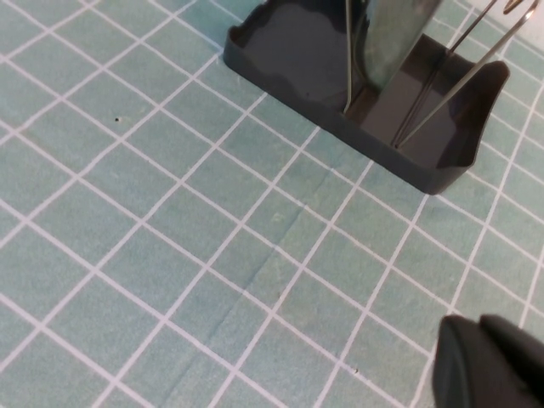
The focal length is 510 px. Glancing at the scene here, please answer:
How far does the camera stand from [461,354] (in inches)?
3.87

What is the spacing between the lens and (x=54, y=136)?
324 millimetres

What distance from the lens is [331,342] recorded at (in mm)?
310

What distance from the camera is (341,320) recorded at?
319 mm

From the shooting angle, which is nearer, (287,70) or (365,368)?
(365,368)

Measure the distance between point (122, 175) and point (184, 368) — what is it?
12.6cm

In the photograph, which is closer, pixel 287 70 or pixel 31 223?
pixel 31 223

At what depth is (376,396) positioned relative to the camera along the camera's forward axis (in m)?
0.30

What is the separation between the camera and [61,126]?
12.95 inches

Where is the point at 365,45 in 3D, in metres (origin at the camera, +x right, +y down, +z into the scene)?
(0.062, -0.110, 0.336)

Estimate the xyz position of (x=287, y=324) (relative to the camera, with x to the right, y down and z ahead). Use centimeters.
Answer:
(1.0, 6.5, 30.8)

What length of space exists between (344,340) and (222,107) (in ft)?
0.60

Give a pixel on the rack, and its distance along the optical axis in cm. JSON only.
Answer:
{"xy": [289, 50], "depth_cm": 42.7}

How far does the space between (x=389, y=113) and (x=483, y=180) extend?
92 mm

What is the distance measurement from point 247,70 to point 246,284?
0.554 feet

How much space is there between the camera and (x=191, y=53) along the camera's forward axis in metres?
0.39

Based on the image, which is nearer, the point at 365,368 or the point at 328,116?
the point at 365,368

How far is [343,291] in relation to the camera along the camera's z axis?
1.081 ft
